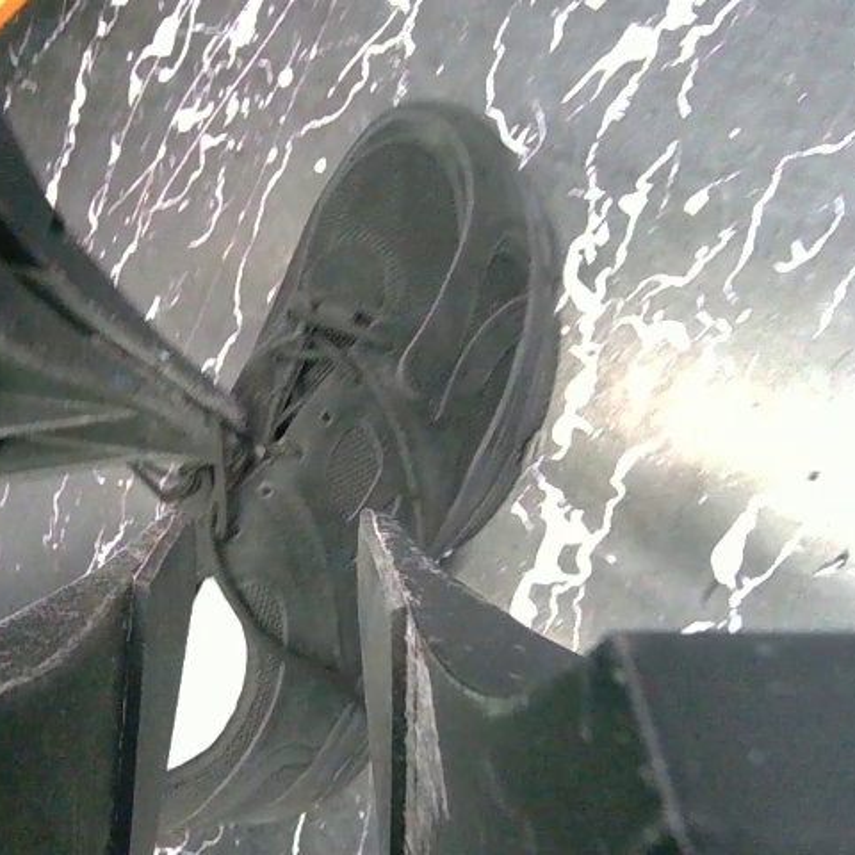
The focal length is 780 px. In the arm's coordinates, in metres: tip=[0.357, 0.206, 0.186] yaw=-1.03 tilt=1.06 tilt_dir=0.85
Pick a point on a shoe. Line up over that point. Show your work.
Shoe: pixel (392, 387)
Going straight down, the gripper lands at: (497, 521)
Offset right in the picture ≈ -0.015 m
Offset up in the picture ≈ 0.044 m
Picture right, in the arm's axes = (cos(yaw), sin(yaw)) = (cos(-1.03), sin(-1.03)) = (0.515, -0.857)
Picture up, in the arm's axes = (-sin(yaw), cos(yaw)) = (0.857, 0.515)
Move = offset right × picture right + offset up × picture up = -0.015 × (0.515, -0.857) + 0.044 × (0.857, 0.515) = (0.030, 0.036) m
Goal = tip + move = (0.357, 0.206) + (0.030, 0.036) = (0.387, 0.242) m
Distance to move = √(0.030² + 0.036²) = 0.047 m
Lined up before moving (within 0.02 m)? 0.047 ≥ 0.02, so no
